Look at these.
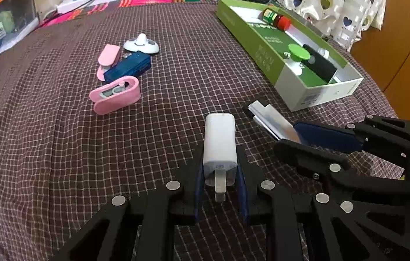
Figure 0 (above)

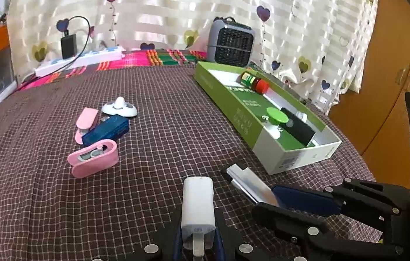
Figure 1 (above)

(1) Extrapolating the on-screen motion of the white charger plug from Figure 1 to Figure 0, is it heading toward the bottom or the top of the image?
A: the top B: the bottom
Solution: A: the top
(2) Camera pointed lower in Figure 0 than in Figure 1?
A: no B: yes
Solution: B: yes
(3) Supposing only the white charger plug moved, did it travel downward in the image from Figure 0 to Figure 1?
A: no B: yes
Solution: B: yes
